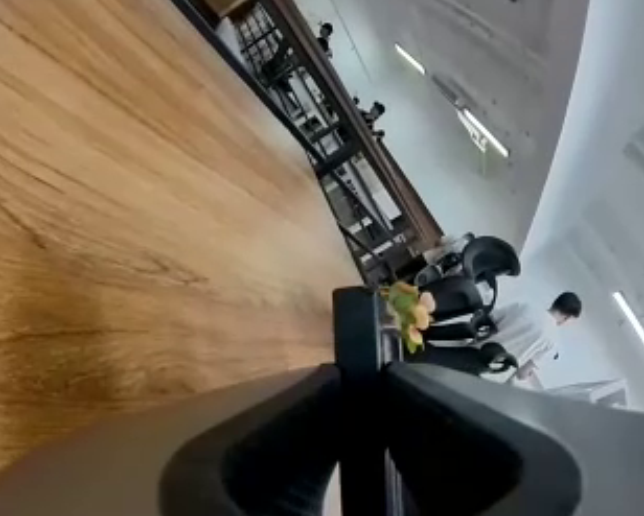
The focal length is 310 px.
* **distant one of the surface at (369, 51), the surface at (291, 278):** the surface at (369, 51)
* **distant one of the surface at (626, 170), the surface at (205, 172):** the surface at (626, 170)
* **distant one of the surface at (99, 97), the surface at (113, 247):** the surface at (99, 97)
* **real distance the surface at (291, 278) to the surface at (369, 51):** 6072 millimetres
* **depth to the surface at (609, 32):** 958 millimetres
* **line length the surface at (609, 32) to the surface at (113, 247):** 2074 millimetres
